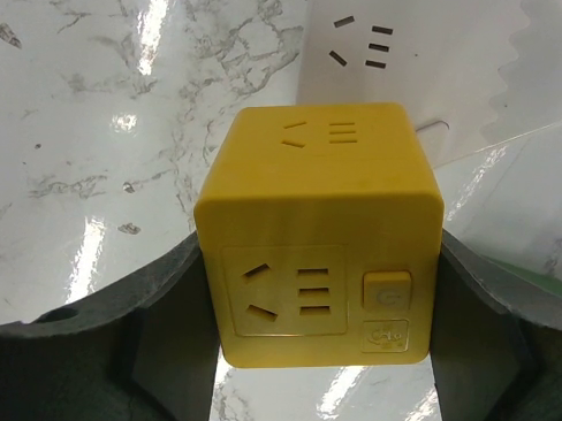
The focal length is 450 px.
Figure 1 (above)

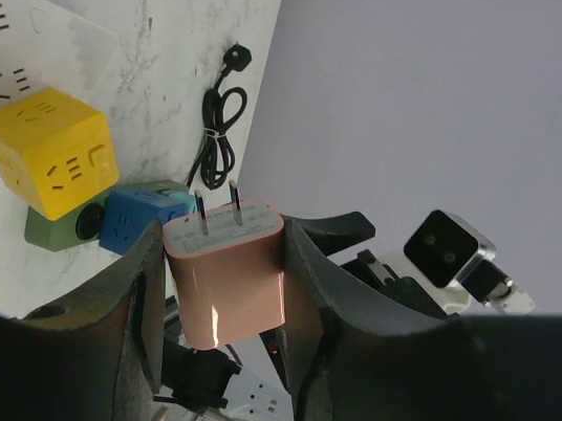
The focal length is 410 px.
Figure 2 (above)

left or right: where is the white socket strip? left
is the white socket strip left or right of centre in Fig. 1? right
